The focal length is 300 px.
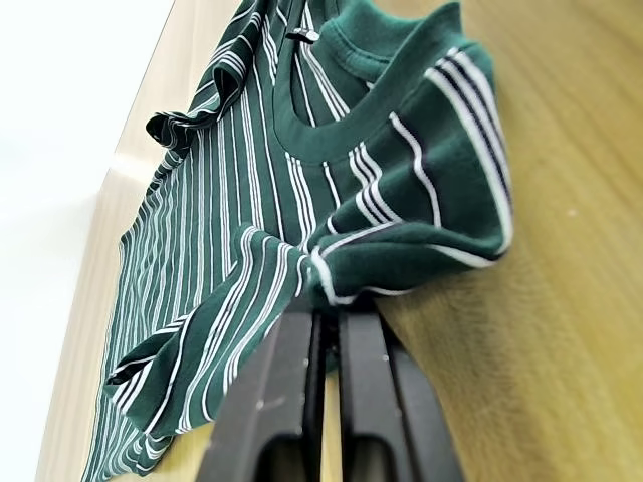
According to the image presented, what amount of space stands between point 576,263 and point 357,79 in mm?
102

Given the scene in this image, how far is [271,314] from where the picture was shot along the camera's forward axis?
0.13m

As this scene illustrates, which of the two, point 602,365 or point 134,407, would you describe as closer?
point 602,365

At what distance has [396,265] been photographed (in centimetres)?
7.6

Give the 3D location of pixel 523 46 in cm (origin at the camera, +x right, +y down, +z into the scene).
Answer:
(6.7, -7.3, 10.3)

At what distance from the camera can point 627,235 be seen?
0.08 m

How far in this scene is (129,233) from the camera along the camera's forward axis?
44.2 centimetres

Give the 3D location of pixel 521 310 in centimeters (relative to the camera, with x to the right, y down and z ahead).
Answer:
(5.6, 1.4, 8.8)

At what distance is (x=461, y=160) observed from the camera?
3.08 inches

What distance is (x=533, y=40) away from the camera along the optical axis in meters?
0.10

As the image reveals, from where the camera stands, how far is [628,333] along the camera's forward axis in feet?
0.24

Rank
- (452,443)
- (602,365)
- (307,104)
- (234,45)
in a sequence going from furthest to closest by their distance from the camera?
1. (234,45)
2. (307,104)
3. (602,365)
4. (452,443)

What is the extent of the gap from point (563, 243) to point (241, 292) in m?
0.13

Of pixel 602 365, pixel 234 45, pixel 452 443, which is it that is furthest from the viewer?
pixel 234 45

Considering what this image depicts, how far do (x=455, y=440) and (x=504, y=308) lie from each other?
4.2cm

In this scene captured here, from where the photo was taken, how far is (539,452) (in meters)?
0.08

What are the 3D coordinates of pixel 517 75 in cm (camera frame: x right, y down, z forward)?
(6.5, -6.2, 10.2)

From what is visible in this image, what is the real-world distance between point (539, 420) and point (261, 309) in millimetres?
106

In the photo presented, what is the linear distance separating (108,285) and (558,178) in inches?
21.66

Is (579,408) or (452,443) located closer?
(452,443)

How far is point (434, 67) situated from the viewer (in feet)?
0.27

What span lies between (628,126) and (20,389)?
2.774 ft

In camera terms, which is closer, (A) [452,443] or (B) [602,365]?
(A) [452,443]
